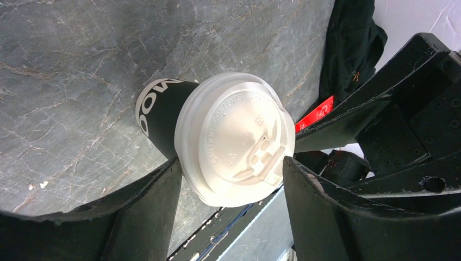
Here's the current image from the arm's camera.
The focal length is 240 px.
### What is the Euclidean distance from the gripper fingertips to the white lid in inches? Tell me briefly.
It measures 0.8 inches.

